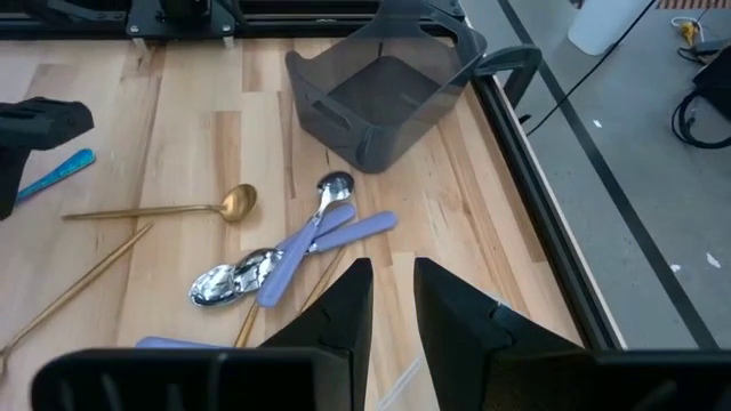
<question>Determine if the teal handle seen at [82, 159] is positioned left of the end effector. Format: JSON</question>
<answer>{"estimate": true}</answer>
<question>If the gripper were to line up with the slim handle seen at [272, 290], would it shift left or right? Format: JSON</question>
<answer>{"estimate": "left"}</answer>
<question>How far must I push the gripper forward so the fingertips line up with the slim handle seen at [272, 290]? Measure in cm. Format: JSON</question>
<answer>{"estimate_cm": 16.0}</answer>
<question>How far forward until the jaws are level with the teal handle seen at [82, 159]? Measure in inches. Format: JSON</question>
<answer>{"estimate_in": 10.3}</answer>
